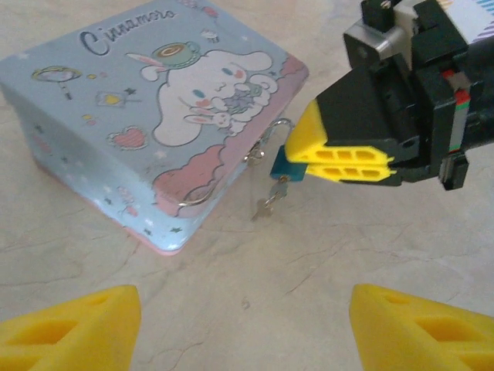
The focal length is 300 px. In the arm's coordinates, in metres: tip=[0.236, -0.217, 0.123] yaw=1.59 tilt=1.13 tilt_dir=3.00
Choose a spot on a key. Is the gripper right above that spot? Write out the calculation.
Key: pixel (269, 202)
Spot straight below the gripper: (183, 354)
Offset right in the image ≈ 0.054 m
Offset up in the image ≈ 0.110 m
Image right, in the arm's axes = (cos(yaw), sin(yaw)) = (cos(1.59), sin(1.59)) = (-0.019, 1.000)
Image up, in the arm's axes = (-sin(yaw), cos(yaw)) = (-1.000, -0.019)
Move = offset right × image right + offset up × image up = 0.054 × (-0.019, 1.000) + 0.110 × (-1.000, -0.019) = (-0.111, 0.052) m
Goal = tip + move = (0.236, -0.217) + (-0.111, 0.052) = (0.125, -0.165) m
Distance to move = √((-0.111)² + 0.052²) = 0.123 m
Lined up (within 0.02 m)? 0.123 ≥ 0.02, so no
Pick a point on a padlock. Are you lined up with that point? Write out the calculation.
Padlock: pixel (279, 165)
Spot straight below the gripper: (183, 354)
Offset right in the image ≈ 0.044 m
Offset up in the image ≈ 0.111 m
Image right, in the arm's axes = (cos(yaw), sin(yaw)) = (cos(1.59), sin(1.59)) = (-0.019, 1.000)
Image up, in the arm's axes = (-sin(yaw), cos(yaw)) = (-1.000, -0.019)
Move = offset right × image right + offset up × image up = 0.044 × (-0.019, 1.000) + 0.111 × (-1.000, -0.019) = (-0.112, 0.042) m
Goal = tip + move = (0.236, -0.217) + (-0.112, 0.042) = (0.124, -0.175) m
Distance to move = √((-0.112)² + 0.042²) = 0.120 m
Lined up (within 0.02 m)? 0.120 ≥ 0.02, so no
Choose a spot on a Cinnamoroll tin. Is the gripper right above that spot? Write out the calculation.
Cinnamoroll tin: pixel (109, 124)
Spot straight below the gripper: (183, 354)
Offset right in the image ≈ -0.062 m
Offset up in the image ≈ 0.090 m
Image right, in the arm's axes = (cos(yaw), sin(yaw)) = (cos(1.59), sin(1.59)) = (-0.019, 1.000)
Image up, in the arm's axes = (-sin(yaw), cos(yaw)) = (-1.000, -0.019)
Move = offset right × image right + offset up × image up = -0.062 × (-0.019, 1.000) + 0.090 × (-1.000, -0.019) = (-0.089, -0.064) m
Goal = tip + move = (0.236, -0.217) + (-0.089, -0.064) = (0.147, -0.281) m
Distance to move = √((-0.089)² + (-0.064)²) = 0.110 m
Lined up (within 0.02 m)? 0.110 ≥ 0.02, so no
